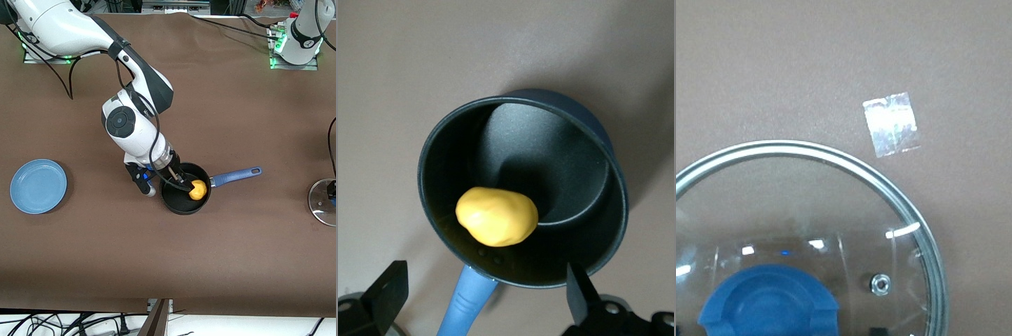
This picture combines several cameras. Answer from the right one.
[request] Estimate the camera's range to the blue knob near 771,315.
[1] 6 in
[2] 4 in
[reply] [1] 6 in
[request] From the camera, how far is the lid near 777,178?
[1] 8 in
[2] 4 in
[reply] [1] 8 in
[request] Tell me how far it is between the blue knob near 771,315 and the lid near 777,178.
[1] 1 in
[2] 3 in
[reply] [2] 3 in
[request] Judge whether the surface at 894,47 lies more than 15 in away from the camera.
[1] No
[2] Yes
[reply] [1] No
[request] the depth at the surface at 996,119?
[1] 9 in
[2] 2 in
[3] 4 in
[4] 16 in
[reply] [1] 9 in
